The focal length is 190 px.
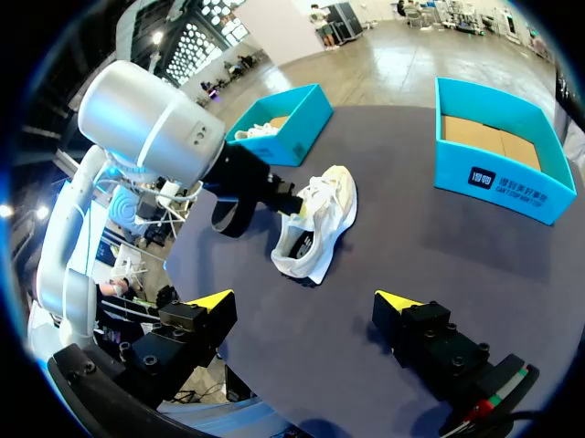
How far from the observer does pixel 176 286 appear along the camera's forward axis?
0.681m

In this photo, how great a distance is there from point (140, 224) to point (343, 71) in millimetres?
4273

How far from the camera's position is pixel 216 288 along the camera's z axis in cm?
55.0

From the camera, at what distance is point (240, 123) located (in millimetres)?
744

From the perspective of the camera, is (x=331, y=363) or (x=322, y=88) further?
(x=322, y=88)

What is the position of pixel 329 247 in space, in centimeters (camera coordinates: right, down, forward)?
(5.0, 4.9, 39.7)

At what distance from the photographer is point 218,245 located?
633 millimetres

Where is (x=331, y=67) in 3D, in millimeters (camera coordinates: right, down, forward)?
(506, -3070, 2821)

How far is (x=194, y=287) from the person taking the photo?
2.003 ft

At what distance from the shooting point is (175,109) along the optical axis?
0.133 meters

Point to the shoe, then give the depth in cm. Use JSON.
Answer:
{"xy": [315, 224], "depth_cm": 35.0}

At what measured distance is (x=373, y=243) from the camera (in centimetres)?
38.7

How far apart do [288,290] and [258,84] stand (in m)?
5.654

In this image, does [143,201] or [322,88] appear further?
[322,88]

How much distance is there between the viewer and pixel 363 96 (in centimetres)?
196.4

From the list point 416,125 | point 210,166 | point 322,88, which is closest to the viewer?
point 210,166

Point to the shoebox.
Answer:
[497, 179]

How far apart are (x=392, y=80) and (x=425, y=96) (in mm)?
635

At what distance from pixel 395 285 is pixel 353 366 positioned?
0.182 m
